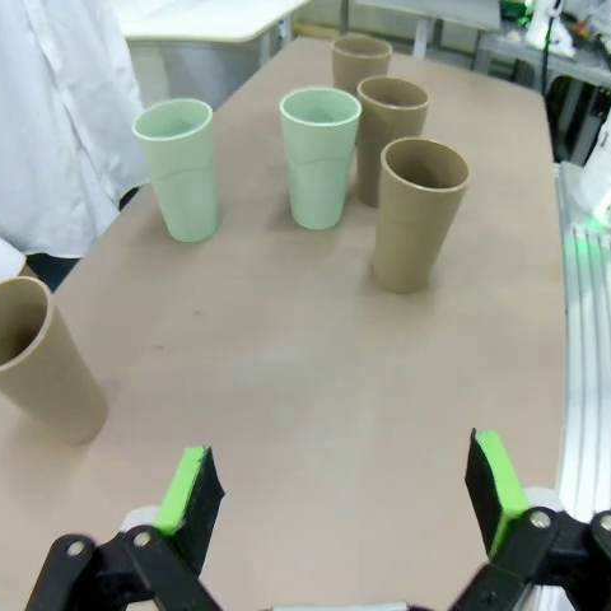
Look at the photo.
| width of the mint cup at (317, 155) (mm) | 73 |
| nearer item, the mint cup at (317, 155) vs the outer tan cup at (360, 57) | mint cup |
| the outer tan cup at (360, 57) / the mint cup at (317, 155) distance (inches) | 8.3 |
